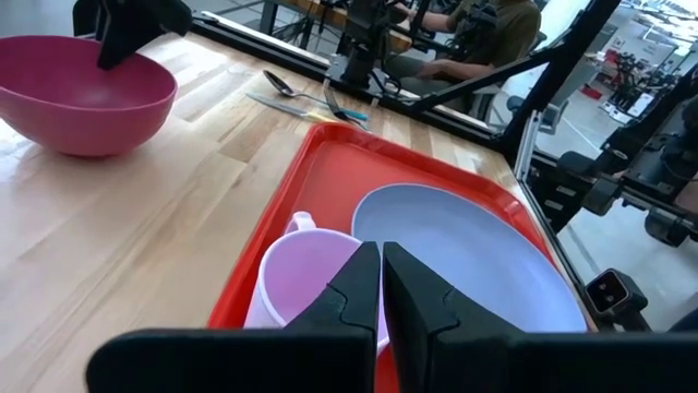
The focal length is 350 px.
> Measuring x from the photo's centre, increasing to the left, is the dark pink bowl at 88,110's horizontal error negative or positive?
positive
> To line up the gripper with the pink cup at 303,260, which way, right or left, should the pink cup at 303,260 be moved in the camera's view?
right
